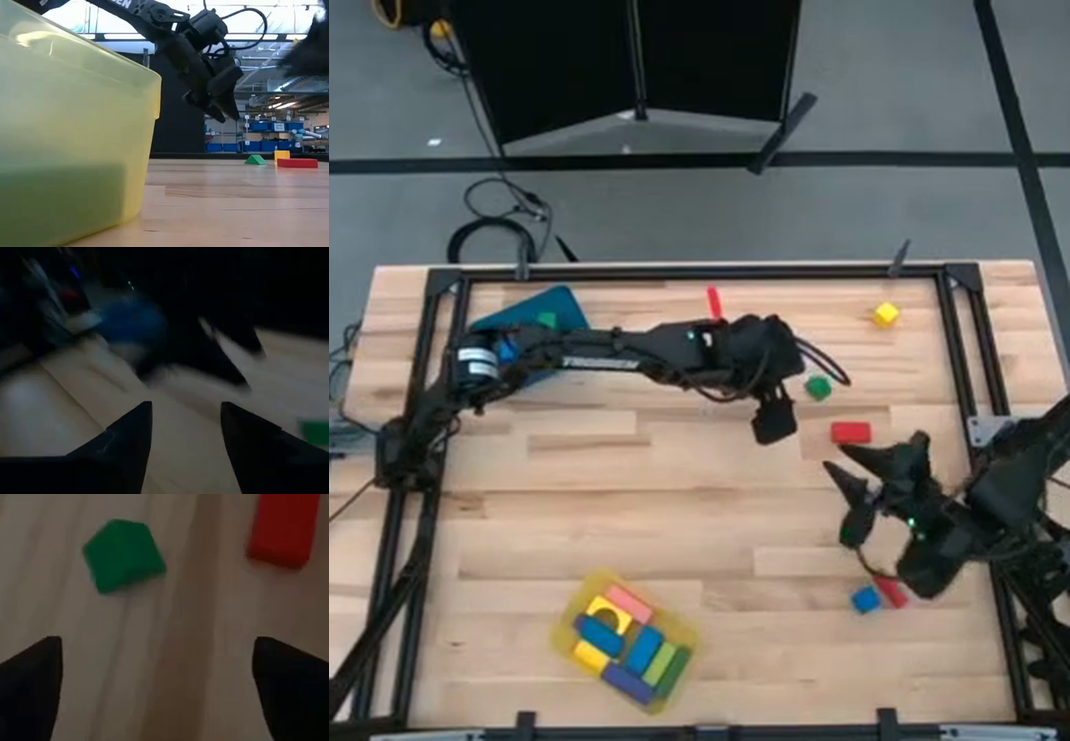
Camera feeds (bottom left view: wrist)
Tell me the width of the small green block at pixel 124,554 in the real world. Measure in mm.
Around 39 millimeters, I'd say.
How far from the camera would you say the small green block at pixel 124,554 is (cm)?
It's about 20.6 centimeters away.
